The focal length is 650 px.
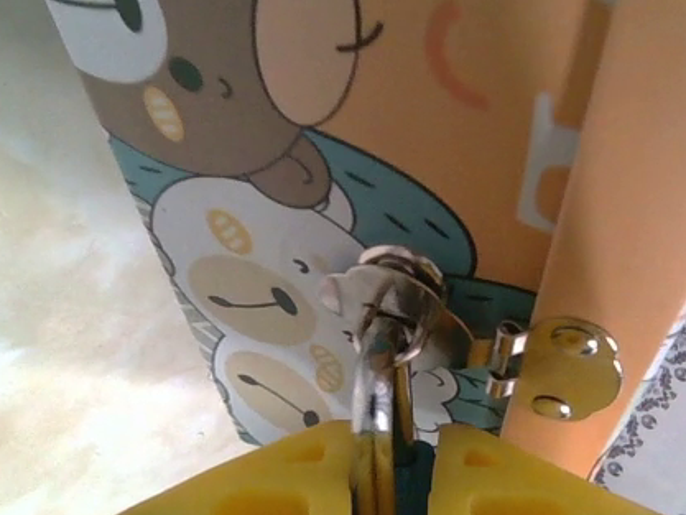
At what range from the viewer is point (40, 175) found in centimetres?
13.8

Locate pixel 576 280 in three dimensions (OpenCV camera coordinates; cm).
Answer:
(2.3, 0.2, 6.3)

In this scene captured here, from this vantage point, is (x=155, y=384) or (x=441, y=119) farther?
(x=155, y=384)

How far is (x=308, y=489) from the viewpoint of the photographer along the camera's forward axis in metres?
0.073

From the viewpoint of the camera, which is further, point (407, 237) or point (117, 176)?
point (117, 176)

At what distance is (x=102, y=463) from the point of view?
0.208m

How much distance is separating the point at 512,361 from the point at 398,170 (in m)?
0.027

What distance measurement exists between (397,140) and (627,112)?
23mm

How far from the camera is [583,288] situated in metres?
0.063

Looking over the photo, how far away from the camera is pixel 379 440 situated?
69 millimetres

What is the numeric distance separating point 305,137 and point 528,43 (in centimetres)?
2.8

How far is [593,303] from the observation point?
6.4 cm

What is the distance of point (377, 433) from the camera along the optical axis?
6.9 centimetres

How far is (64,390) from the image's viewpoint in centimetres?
17.9

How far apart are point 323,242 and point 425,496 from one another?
0.033 m

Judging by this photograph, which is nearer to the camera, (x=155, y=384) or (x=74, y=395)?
(x=74, y=395)

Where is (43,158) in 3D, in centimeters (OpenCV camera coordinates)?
(-6.1, -2.0, 13.6)

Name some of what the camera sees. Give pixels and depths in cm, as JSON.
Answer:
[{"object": "illustrated box", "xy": [527, 22], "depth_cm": 4.9}]
